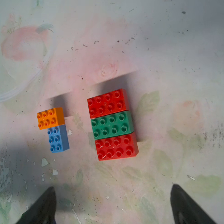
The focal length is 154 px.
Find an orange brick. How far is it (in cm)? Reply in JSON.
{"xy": [51, 118], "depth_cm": 29.4}
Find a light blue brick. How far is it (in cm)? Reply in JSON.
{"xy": [57, 138], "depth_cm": 30.4}
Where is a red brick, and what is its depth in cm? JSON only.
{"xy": [107, 103], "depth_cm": 24.5}
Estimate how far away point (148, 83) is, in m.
0.255
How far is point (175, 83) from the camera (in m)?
0.239
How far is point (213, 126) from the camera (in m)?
0.219
